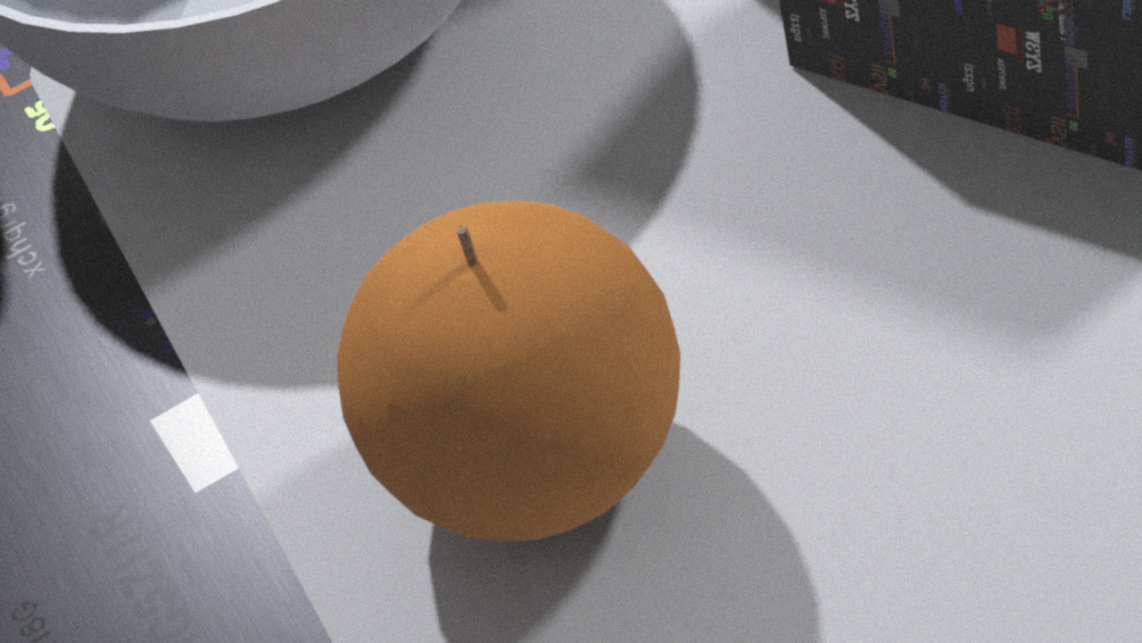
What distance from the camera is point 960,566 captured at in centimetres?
47.0

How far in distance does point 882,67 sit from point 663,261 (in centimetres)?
8.0

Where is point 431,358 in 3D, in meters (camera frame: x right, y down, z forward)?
(-0.029, 0.008, 0.452)

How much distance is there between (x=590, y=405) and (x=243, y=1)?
9.99 inches

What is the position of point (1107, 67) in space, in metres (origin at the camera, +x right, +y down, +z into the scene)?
(0.130, -0.061, 0.518)

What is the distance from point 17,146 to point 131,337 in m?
0.098

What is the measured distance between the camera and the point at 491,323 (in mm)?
450

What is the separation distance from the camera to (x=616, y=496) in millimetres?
473

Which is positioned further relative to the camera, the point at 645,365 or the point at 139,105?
the point at 139,105

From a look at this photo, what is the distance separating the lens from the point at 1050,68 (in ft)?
1.738

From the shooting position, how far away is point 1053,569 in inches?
18.28

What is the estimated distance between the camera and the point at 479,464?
0.453 meters

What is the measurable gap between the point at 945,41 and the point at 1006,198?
1.70 inches

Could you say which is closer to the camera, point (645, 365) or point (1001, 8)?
point (645, 365)

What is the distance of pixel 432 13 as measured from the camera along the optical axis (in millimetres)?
579

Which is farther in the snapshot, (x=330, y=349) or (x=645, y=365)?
(x=330, y=349)

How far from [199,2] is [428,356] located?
24.6 centimetres

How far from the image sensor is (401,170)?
0.593 m

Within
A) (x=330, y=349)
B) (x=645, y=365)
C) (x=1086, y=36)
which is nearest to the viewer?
(x=645, y=365)

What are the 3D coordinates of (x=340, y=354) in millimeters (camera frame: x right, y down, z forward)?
(-51, 7, 477)

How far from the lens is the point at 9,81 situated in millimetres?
657

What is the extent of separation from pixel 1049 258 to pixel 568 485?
0.144m

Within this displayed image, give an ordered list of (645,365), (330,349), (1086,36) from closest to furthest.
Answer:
(645,365) < (1086,36) < (330,349)
